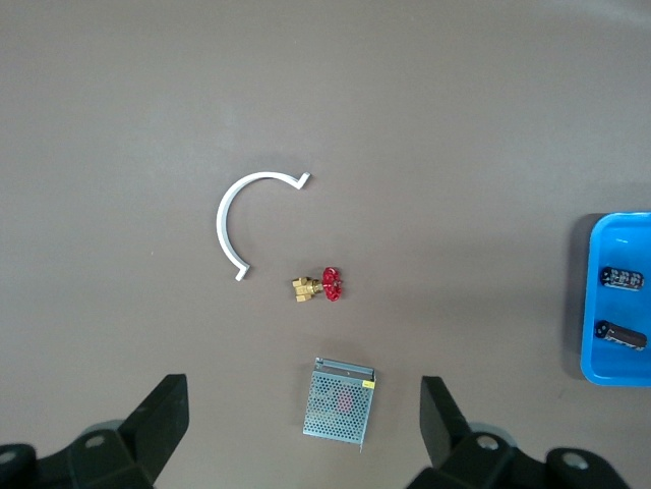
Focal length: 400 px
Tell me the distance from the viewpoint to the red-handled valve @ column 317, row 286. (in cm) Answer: 61.5
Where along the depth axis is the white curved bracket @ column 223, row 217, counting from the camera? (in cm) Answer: 61.6
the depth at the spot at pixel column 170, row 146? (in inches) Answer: 24.5
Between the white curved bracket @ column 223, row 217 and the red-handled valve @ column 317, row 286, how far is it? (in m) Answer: 0.183
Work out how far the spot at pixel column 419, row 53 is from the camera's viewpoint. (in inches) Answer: 22.9
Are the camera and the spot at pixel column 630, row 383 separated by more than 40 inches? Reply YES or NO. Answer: NO.
